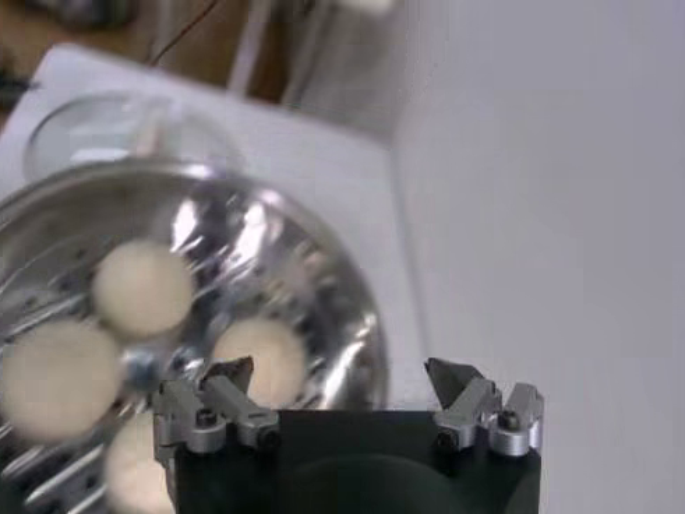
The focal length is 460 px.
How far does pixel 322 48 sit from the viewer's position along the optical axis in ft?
4.69

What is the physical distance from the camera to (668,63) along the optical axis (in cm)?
42.4

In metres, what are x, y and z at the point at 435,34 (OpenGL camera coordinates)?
(0.169, 0.405, -0.838)

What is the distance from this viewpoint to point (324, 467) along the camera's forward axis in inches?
5.28

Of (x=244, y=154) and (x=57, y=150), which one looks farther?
(x=244, y=154)

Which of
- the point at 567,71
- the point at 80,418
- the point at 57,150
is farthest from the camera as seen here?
the point at 57,150

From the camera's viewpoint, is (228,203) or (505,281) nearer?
(228,203)

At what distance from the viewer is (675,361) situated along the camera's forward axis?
1.196 feet

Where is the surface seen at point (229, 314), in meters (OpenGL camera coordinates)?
(-0.099, -0.050, -0.394)

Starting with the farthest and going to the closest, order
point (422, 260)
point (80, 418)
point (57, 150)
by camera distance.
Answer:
point (422, 260) → point (57, 150) → point (80, 418)

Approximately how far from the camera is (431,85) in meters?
0.81

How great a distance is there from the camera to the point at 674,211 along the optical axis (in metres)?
0.39

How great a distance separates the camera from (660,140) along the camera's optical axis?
0.41m

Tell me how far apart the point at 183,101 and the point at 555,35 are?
0.55 m

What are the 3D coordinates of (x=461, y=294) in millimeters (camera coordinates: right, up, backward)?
(159, -50, -625)

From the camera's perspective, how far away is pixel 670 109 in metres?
0.41

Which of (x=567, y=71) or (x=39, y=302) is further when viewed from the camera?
(x=567, y=71)

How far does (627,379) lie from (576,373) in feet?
0.16

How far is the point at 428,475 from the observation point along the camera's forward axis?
0.13 meters

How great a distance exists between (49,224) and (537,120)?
1.737 ft

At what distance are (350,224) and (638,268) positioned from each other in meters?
0.42

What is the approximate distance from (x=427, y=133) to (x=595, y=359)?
1.591 feet

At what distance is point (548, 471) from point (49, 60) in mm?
847
